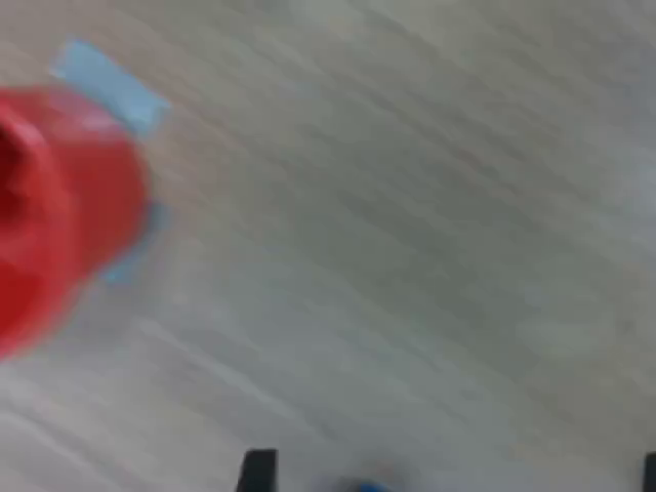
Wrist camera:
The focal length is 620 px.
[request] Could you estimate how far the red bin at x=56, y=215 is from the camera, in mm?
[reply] 184 mm
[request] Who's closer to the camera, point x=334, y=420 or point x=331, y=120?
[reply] point x=331, y=120
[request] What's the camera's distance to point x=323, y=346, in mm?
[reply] 268 mm
